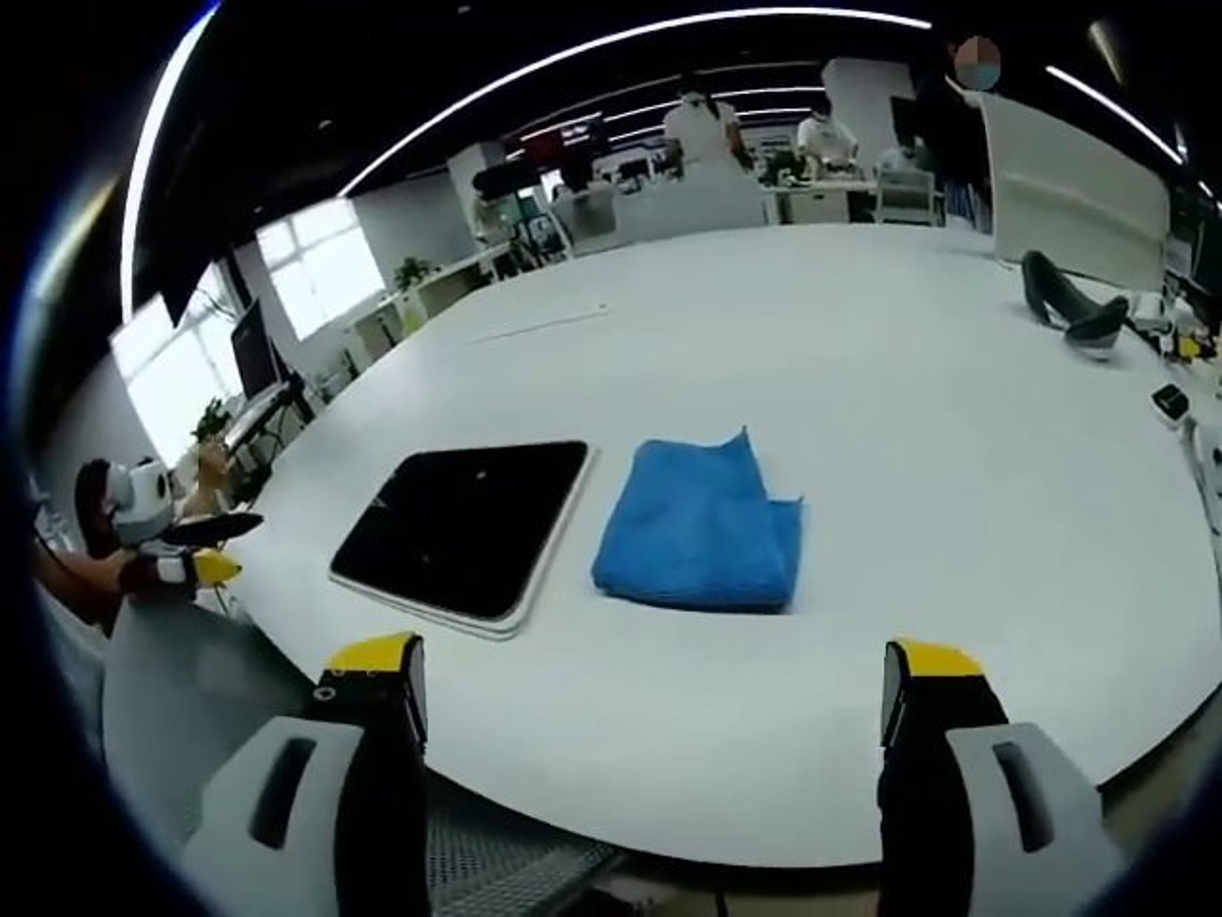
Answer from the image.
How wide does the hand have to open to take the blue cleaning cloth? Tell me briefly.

Around 4.2 in, I'd say.

